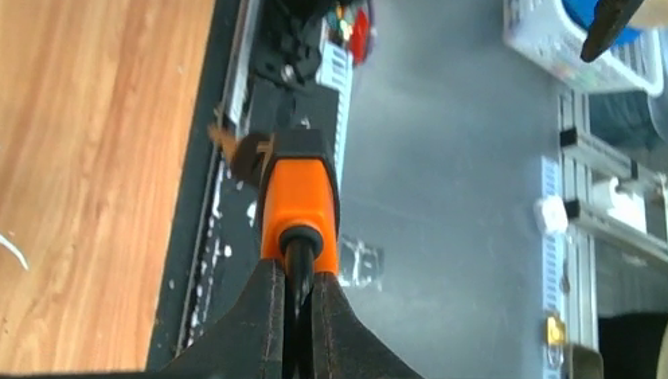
How far away does the spot at pixel (286, 43) sit from the point where this was shot? [centimetres] Roughly is fine. 56 centimetres
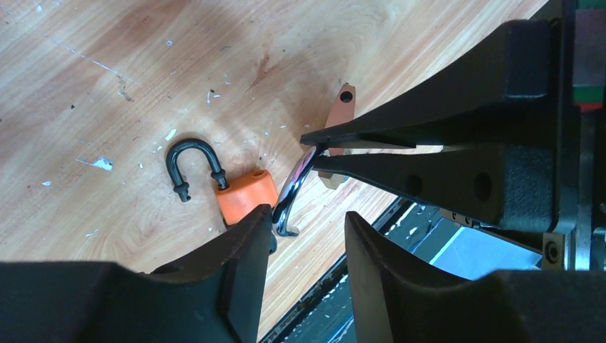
How far away does the spot at pixel (423, 105) sit from the point where this was shot? [centimetres] Roughly is fine. 11 centimetres
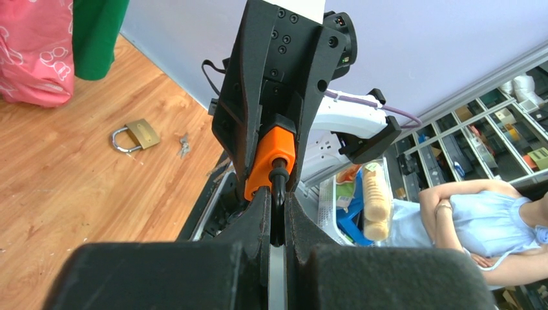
How far away does the spot at pixel (82, 35) sit from the point where this was shot? [centimetres] Roughly is fine. 44 centimetres
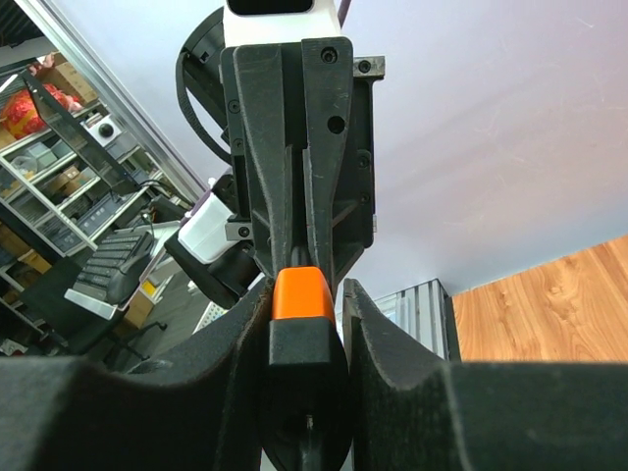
How far away does the spot at pixel (275, 35) sit from the point where this was shot? [centimetres] Roughly is fine. 20 centimetres
